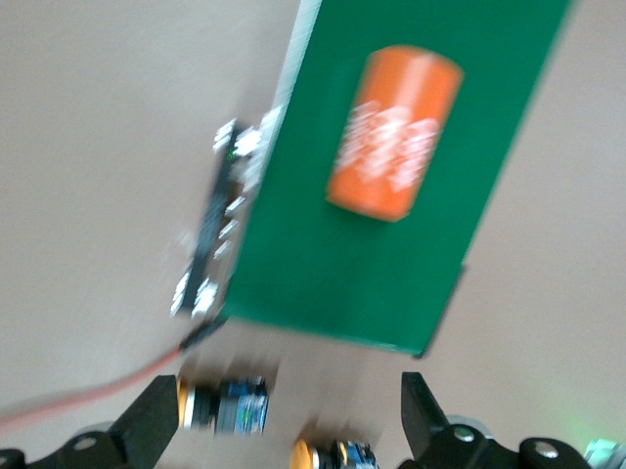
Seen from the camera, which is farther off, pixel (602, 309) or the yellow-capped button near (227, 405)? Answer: Pixel (602, 309)
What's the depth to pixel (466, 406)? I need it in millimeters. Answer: 389 mm
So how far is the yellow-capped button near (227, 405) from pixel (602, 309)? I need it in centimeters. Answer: 38.0 cm
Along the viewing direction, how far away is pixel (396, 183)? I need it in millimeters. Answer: 213 mm
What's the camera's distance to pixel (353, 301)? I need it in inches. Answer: 10.0 in
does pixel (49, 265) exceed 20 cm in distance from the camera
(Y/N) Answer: Y
